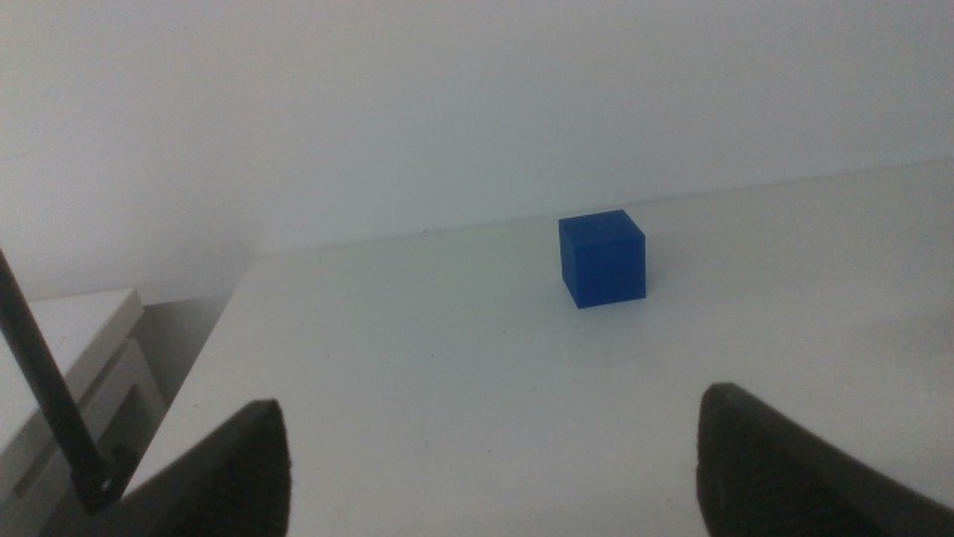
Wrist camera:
To be level with the blue cube at (601, 237), the gripper must still advance 35 cm.
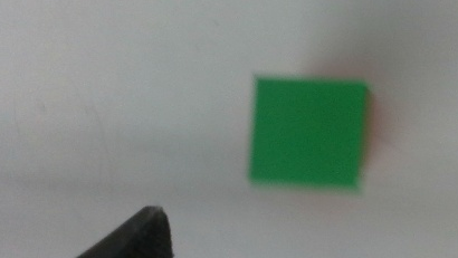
To be level with the green cube at (308, 120), the gripper must still advance 10 cm.
